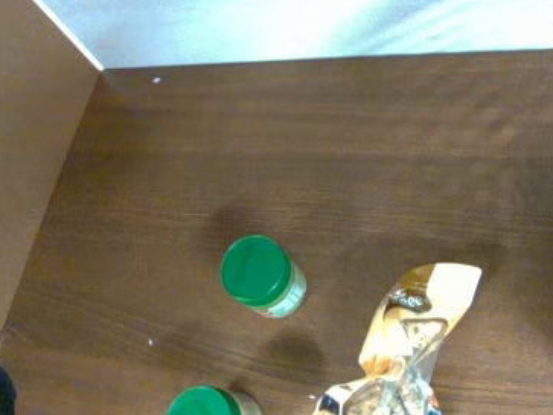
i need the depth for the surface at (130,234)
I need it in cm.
65.3 cm
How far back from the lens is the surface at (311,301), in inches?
21.1 in
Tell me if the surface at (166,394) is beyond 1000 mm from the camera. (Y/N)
N
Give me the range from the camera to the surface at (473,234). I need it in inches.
19.9 in
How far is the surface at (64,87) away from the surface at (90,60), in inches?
2.9 in
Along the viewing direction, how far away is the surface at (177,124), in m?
0.704 m
